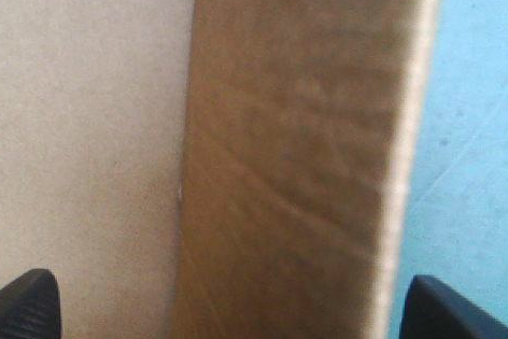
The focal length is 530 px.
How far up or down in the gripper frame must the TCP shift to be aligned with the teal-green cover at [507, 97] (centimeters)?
3.8 centimeters up
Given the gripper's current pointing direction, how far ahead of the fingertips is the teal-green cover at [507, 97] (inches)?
about 2.0 inches
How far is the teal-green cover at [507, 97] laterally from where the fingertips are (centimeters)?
8.1 centimeters right
